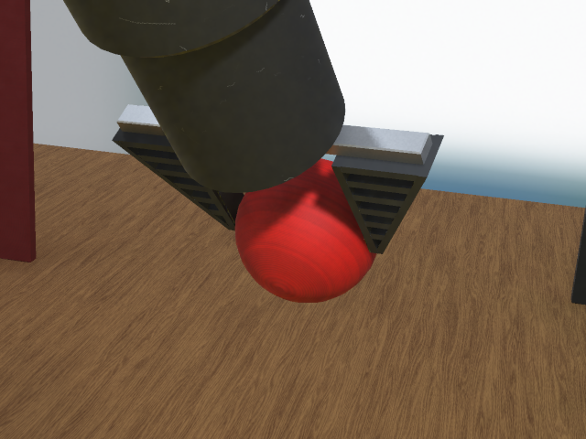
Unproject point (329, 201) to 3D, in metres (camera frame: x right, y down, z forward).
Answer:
(0.013, -0.006, 0.351)

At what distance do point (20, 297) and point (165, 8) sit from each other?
2.803 metres

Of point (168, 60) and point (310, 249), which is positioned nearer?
point (168, 60)

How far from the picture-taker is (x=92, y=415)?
2.291 meters

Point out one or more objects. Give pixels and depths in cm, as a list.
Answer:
- ball (302, 238): 34.8 cm

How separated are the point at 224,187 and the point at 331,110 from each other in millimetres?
43

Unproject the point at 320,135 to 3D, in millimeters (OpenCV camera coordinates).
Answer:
(9, -27, 310)

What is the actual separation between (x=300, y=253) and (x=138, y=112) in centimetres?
8.0

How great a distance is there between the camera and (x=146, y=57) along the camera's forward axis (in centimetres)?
26.7

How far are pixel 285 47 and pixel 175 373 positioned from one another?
7.551ft

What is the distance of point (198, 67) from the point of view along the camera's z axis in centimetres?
27.4

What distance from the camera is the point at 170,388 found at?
8.011 feet

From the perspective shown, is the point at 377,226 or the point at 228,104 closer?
the point at 228,104

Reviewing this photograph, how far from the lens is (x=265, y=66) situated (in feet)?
0.920

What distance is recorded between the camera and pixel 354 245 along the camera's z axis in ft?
1.162

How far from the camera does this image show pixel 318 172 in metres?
0.358

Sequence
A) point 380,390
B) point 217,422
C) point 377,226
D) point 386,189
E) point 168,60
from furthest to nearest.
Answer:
point 380,390, point 217,422, point 377,226, point 386,189, point 168,60

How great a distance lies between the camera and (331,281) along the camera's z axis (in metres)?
0.357
